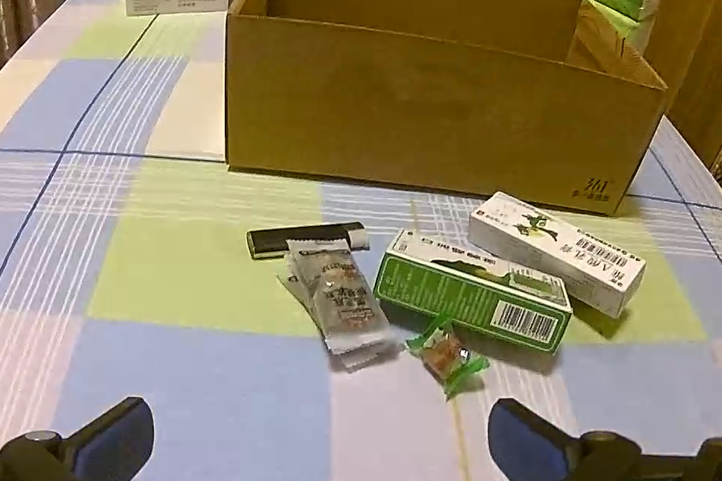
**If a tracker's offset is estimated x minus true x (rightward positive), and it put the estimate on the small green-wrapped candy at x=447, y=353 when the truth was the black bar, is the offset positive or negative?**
Positive

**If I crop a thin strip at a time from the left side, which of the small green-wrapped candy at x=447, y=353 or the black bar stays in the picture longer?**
The small green-wrapped candy

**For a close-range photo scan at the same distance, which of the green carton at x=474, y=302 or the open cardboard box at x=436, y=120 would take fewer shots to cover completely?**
The green carton

